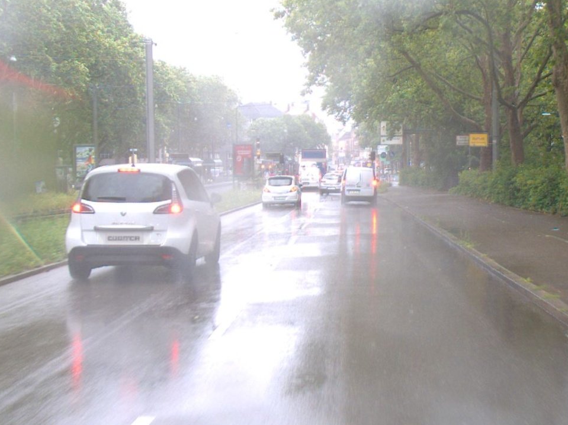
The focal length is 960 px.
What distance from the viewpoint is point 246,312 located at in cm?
1109

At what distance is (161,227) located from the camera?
44.1 ft

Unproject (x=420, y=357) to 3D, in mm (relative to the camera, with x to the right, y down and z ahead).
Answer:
(1172, 1190, 8170)

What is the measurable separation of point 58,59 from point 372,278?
3114cm

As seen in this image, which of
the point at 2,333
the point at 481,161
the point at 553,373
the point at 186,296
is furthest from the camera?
the point at 481,161

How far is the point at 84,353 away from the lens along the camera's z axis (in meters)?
13.4

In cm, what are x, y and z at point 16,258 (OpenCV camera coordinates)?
(-401, 65, 1495)

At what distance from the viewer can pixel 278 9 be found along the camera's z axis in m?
50.5

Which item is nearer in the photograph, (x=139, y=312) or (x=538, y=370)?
(x=538, y=370)

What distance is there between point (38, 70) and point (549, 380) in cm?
7242

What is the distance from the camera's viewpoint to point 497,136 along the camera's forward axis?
45814mm

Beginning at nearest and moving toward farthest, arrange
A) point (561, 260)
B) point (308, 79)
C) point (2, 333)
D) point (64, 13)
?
1. point (2, 333)
2. point (561, 260)
3. point (308, 79)
4. point (64, 13)

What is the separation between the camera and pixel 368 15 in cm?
3462

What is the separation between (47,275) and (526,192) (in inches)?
975

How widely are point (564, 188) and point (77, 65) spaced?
174ft

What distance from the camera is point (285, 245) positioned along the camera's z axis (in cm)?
4427

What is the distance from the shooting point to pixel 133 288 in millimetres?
13363

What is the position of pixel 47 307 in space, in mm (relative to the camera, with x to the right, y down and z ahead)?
(-3138, 1211, 13245)

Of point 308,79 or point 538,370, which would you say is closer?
point 538,370

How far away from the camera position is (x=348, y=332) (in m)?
9.51

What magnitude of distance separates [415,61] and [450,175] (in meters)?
14.0

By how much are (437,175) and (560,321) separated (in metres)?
62.5
